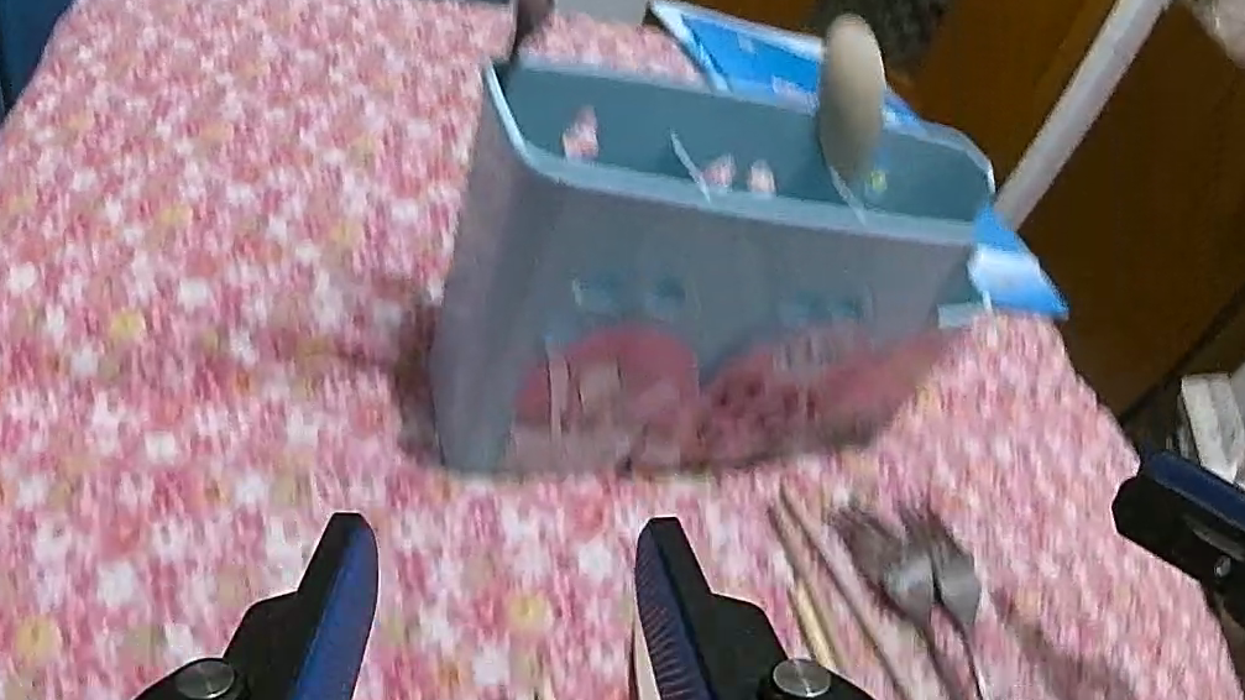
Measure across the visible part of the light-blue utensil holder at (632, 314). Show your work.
Actual size ≈ 12.2 cm
Edge pixels: (678, 465), (742, 96)
Size in pixels = √((742 - 678)² + (465 - 96)²) = 375 px
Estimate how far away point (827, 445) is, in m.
0.270
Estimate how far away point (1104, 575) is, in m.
0.260
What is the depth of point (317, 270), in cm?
27.4
